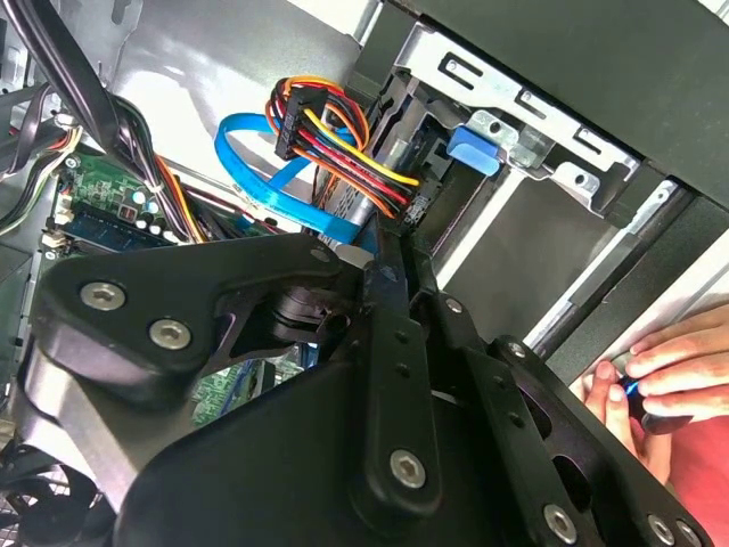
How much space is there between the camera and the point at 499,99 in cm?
12.6

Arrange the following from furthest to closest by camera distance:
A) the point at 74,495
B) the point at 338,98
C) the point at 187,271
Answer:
the point at 74,495
the point at 338,98
the point at 187,271

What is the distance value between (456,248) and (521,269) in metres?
0.071

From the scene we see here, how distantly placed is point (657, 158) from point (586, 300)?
2.12 inches

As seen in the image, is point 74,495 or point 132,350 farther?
point 74,495

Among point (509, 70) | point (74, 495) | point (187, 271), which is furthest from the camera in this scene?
point (74, 495)

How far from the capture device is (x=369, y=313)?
0.321 ft

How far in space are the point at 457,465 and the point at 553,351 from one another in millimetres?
106

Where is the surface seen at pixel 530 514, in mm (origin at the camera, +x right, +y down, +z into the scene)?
(25, 36, 66)

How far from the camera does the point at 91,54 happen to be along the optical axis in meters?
0.209

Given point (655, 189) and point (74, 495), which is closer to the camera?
point (655, 189)

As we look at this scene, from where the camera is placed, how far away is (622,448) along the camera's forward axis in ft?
0.326

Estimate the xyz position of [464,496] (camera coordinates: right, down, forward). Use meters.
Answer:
(0.017, 0.037, 0.073)

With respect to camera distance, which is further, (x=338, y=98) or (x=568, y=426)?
(x=338, y=98)

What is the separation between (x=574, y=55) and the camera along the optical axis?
0.383 ft

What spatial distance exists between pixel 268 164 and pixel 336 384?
9.60 inches

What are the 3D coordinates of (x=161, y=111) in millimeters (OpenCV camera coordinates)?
(-126, -100, 281)

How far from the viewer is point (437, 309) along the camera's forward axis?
0.425 ft

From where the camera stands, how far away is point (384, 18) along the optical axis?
114mm

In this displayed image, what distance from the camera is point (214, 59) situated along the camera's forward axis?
268 mm

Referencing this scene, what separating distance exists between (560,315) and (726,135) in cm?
7.5

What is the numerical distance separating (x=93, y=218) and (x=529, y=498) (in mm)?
304

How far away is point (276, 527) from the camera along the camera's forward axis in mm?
57
